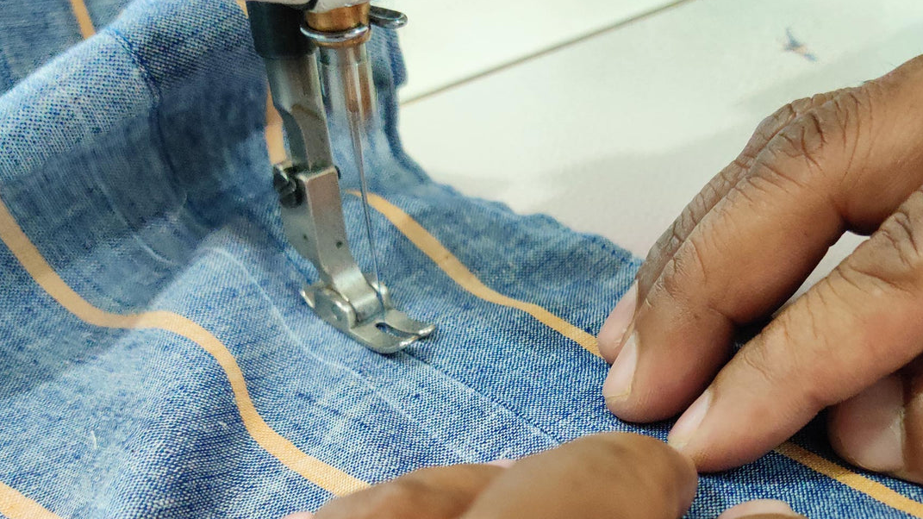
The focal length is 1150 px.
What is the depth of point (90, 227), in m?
0.200
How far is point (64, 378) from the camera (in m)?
0.181
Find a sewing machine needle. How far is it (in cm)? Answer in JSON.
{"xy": [360, 131], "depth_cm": 17.3}
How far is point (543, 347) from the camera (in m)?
0.191
